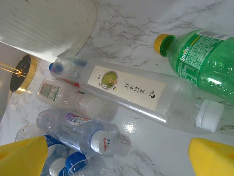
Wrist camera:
Estimate the distance from the camera to point (46,36). [centimeters] Tell me briefly.
=> Somewhere near 31.4 centimeters.
the green yellow-capped bottle seen at (205,62) or point (177,66) nearer to camera
Answer in a sentence.
=> Pretty sure it's the green yellow-capped bottle seen at (205,62).
What's the depth of point (134,73) in this frame (centimeters)? Tell me briefly.
=> Roughly 18.7 centimeters from the viewpoint.
